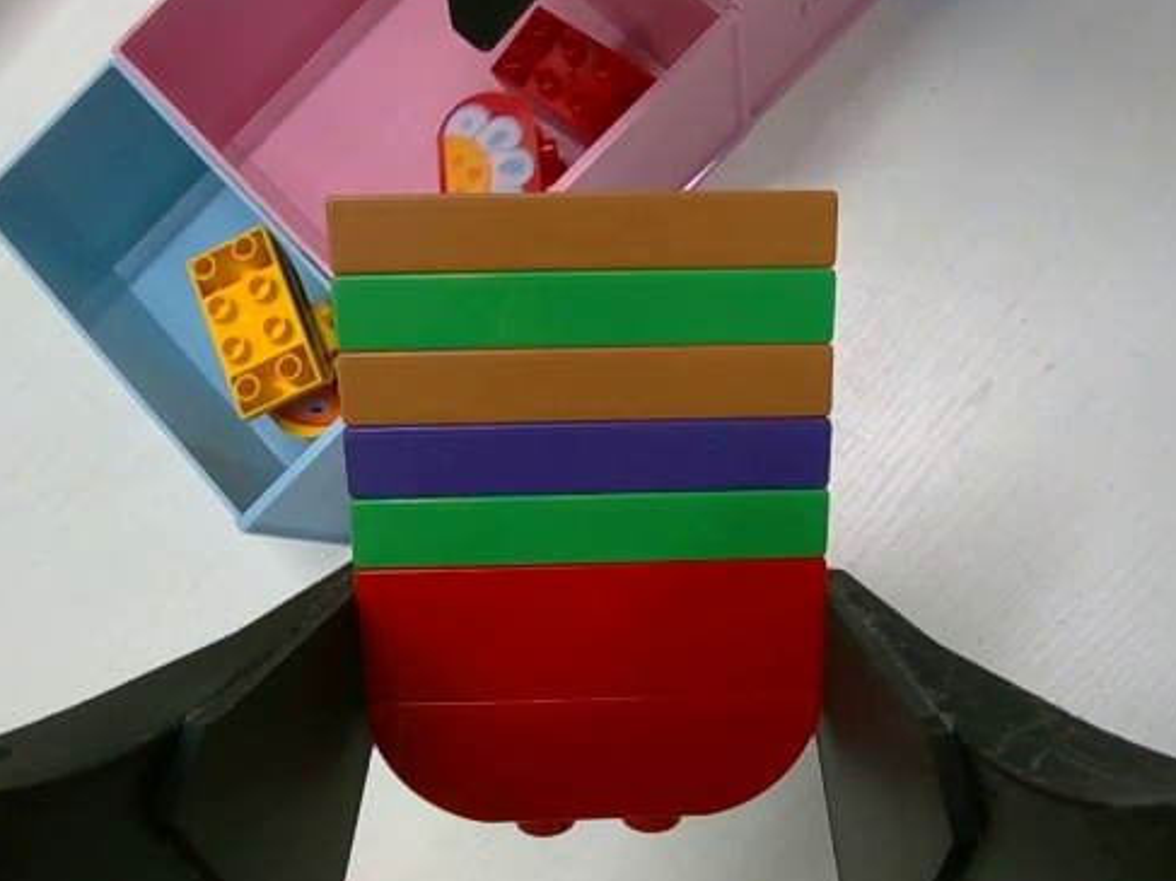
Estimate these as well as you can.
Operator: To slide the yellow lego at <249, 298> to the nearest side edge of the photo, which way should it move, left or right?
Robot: left
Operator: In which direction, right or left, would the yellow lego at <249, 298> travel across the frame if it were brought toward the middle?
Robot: right
